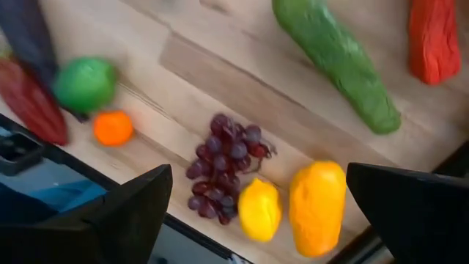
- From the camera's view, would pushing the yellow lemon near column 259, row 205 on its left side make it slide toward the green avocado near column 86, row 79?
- No.
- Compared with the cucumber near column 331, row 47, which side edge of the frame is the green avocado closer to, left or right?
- Left.
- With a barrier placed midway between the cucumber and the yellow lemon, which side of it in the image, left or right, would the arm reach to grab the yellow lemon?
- Left.
